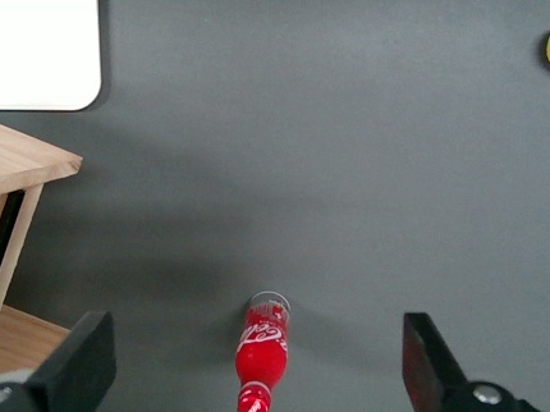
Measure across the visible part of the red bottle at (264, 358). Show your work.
Real size ≈ 5.1 cm
Edge pixels: (235, 357), (287, 359)
Size in the image = sqrt((287 - 235)^2 + (359 - 357)^2) = 52 px
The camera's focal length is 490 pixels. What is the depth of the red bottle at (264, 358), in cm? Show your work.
Distance from the camera = focal length * real size / size in the image = 490 * 5.1 / 52 = 48.1 cm
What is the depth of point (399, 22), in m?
0.56
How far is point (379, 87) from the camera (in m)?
0.57
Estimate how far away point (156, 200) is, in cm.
59.5
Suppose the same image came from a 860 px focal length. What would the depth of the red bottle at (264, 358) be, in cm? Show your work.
Distance from the camera = focal length * real size / size in the image = 860 * 5.1 / 52 = 84.3 cm
